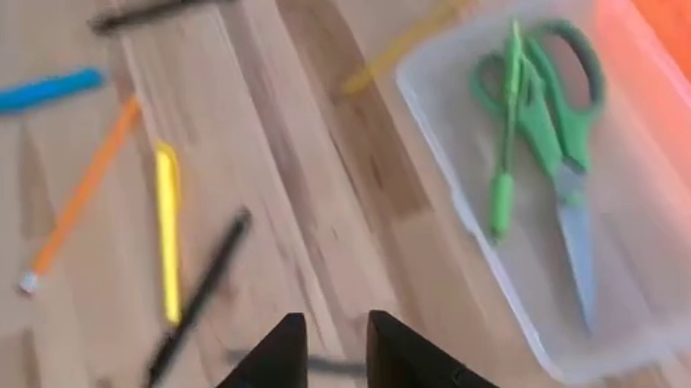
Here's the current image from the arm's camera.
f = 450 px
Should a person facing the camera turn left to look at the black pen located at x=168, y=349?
no
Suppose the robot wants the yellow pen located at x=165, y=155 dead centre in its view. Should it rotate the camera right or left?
left
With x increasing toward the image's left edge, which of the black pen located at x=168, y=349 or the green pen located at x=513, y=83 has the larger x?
the black pen
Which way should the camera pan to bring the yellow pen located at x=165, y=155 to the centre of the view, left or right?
left
